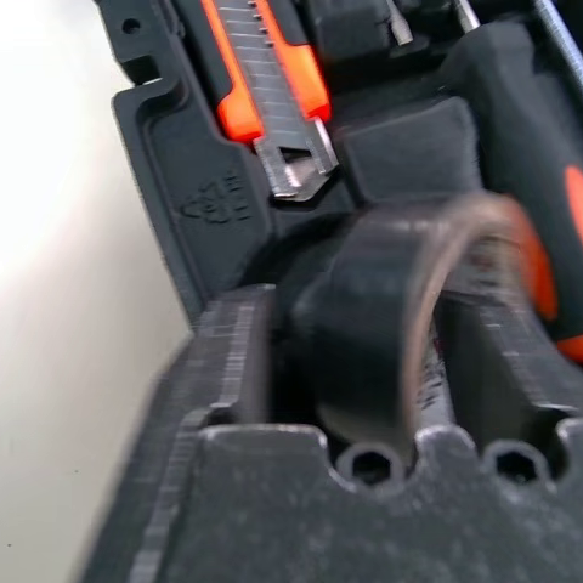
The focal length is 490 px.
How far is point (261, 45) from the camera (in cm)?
12.6
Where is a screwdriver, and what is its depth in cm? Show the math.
Pixel: (258, 61)
Opposite edges: (216, 109), (320, 76)
Span in pixels = sqrt((320 - 216)**2 + (109 - 76)**2) = 109 px
Physical span ~ 2.8 cm
Distance = focal length * physical span / span in pixels = 490 * 2.8 / 109 = 12.6 cm
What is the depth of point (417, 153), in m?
0.12
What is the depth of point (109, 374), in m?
0.13
